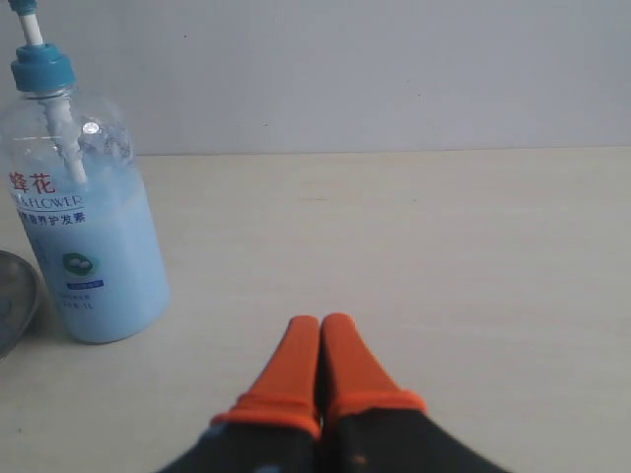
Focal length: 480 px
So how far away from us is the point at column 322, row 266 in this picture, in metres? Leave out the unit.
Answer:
0.461
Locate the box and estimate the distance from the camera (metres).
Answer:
Not in the image
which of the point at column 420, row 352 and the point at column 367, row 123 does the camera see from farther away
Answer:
point at column 367, row 123
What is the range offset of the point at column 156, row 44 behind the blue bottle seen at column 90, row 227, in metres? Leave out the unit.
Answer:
0.294
